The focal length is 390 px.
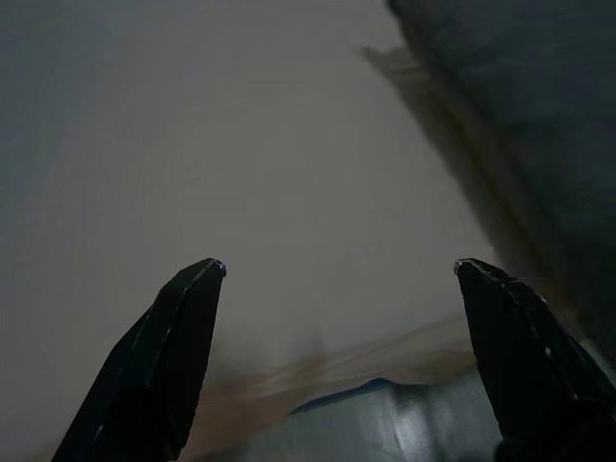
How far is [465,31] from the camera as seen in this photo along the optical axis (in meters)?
0.341

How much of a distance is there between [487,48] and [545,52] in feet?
0.143

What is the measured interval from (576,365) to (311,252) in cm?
31.9

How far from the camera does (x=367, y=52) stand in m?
0.534

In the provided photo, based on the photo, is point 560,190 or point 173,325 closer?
point 173,325

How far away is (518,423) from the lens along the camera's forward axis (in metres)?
0.077

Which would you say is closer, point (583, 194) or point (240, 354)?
point (583, 194)

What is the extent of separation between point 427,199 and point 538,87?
0.138 m

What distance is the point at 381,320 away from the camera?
0.351 metres

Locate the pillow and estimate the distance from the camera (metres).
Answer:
[520,95], 0.305 metres

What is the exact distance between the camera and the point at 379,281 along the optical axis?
0.364m

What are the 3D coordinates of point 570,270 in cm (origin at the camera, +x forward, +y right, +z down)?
(27.8, 18.5, 2.9)

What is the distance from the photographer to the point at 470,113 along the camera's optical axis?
34.1cm

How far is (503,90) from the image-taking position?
12.31 inches

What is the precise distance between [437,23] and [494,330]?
35.0 centimetres

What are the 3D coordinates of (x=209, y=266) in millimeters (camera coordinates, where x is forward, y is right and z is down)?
(103, -26, 9)

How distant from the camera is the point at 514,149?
30.2cm

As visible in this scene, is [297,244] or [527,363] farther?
[297,244]
